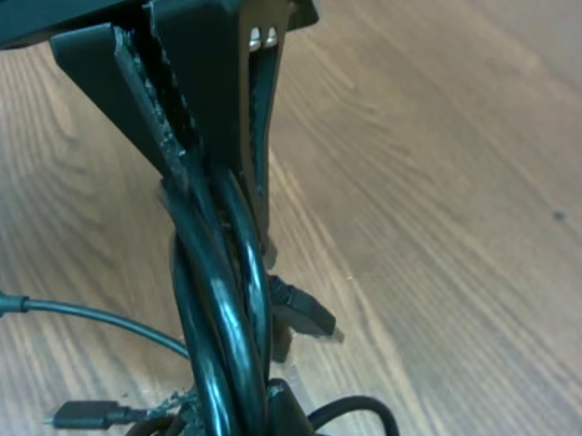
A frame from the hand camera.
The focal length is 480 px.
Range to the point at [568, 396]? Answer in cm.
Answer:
33.6 cm.
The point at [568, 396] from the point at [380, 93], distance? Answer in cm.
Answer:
32.1 cm.
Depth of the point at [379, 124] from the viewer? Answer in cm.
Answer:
47.9 cm.
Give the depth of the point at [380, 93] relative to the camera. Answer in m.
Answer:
0.509 m.
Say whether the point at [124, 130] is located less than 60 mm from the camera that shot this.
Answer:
No.
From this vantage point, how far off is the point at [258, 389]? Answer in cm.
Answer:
8.2 cm.
